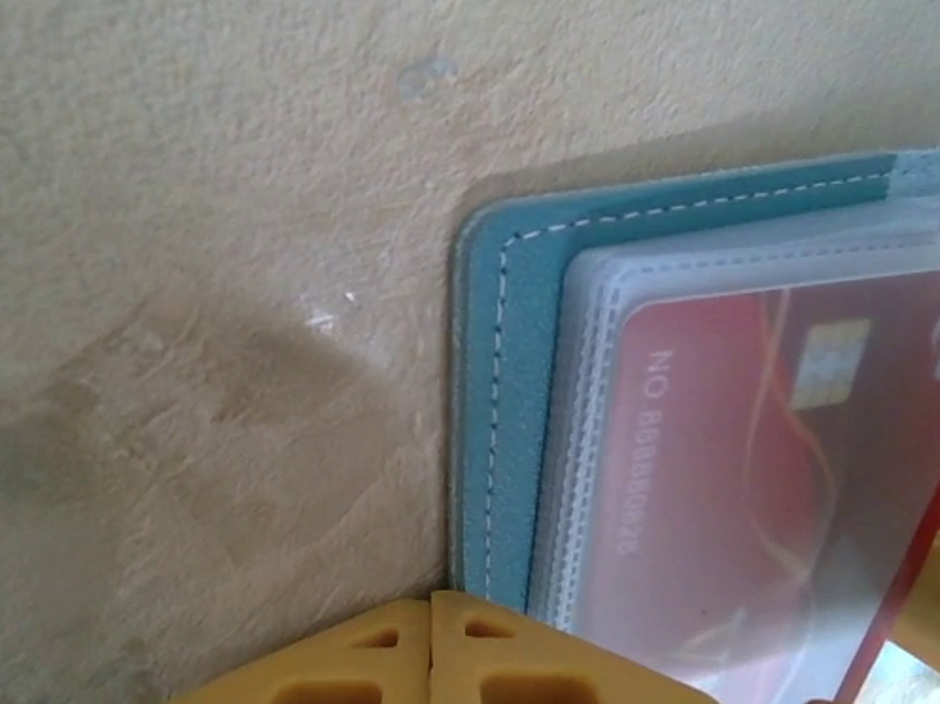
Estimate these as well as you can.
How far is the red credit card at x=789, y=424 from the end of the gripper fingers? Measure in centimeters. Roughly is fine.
My estimate: 5 centimeters.
